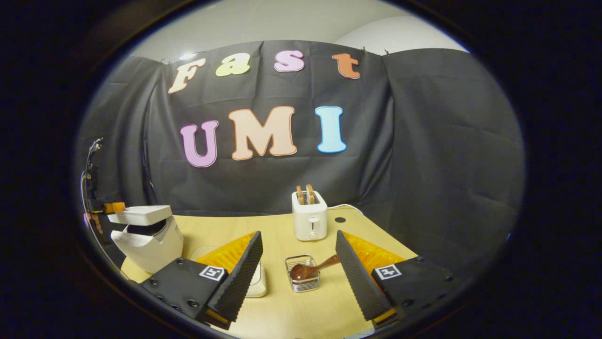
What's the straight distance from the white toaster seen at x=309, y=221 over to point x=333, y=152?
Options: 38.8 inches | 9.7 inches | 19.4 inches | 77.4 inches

19.4 inches

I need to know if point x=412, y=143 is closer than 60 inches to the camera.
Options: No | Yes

Yes

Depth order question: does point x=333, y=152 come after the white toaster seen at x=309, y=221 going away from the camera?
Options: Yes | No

Yes

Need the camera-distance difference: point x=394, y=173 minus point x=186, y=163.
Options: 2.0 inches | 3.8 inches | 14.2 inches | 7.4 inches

7.4 inches

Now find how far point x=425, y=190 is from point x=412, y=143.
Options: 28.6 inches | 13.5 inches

13.5 inches

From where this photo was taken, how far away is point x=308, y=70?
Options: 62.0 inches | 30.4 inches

30.4 inches

